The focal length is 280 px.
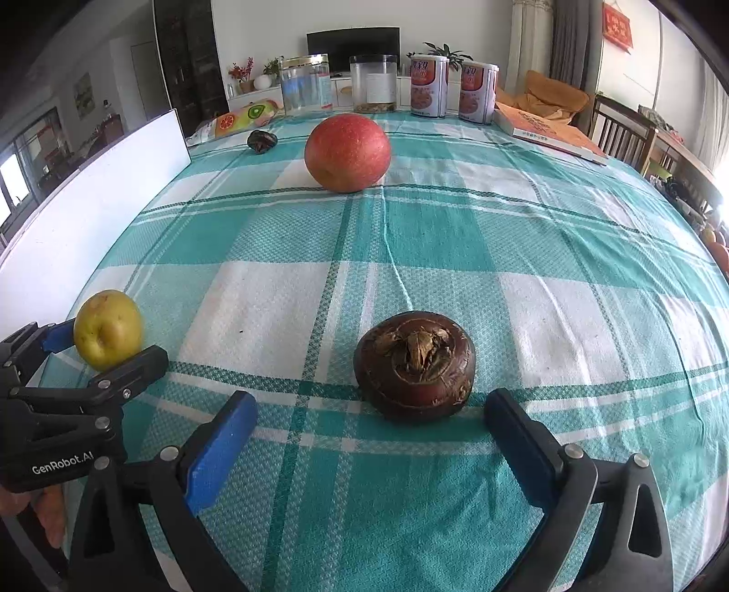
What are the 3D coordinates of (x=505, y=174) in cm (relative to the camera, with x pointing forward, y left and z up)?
(24.1, -14.2, 14.4)

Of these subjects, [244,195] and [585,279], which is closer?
[585,279]

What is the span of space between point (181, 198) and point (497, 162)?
360mm

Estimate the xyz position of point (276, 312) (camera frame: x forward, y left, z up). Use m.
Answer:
(0.142, 0.048, 0.000)

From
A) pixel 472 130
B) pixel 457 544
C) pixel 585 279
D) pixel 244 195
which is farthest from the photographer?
pixel 472 130

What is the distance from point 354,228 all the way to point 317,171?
60 millimetres

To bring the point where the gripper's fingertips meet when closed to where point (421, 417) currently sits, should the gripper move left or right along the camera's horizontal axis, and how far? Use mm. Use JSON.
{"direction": "right", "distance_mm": 18}

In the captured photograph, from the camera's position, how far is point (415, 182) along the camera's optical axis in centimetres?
22.1

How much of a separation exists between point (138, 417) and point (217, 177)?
278 mm

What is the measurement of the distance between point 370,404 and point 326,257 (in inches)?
3.68

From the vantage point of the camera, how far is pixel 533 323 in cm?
13.2

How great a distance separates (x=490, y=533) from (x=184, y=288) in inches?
8.43

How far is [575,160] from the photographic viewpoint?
0.31 meters

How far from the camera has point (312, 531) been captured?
7.9 centimetres

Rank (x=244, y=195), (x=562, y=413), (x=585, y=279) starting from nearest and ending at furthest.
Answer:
(x=562, y=413) → (x=585, y=279) → (x=244, y=195)

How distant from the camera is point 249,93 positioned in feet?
6.49

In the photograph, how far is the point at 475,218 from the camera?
18.9 centimetres

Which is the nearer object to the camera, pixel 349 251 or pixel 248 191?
pixel 349 251

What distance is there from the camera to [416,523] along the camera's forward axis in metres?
0.08

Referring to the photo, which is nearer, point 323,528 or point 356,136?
point 323,528

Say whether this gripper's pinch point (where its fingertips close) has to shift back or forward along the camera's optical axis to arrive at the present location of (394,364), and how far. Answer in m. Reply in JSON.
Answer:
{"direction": "back", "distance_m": 0.033}

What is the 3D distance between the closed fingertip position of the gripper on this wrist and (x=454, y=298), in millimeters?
64

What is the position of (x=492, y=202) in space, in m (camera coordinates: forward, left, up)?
(0.204, -0.103, 0.092)

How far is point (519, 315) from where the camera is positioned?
0.442 ft

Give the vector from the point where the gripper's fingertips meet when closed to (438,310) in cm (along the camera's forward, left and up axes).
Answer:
(1.0, -3.4, 3.8)

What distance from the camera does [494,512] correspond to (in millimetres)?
79

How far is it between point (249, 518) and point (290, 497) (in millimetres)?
20
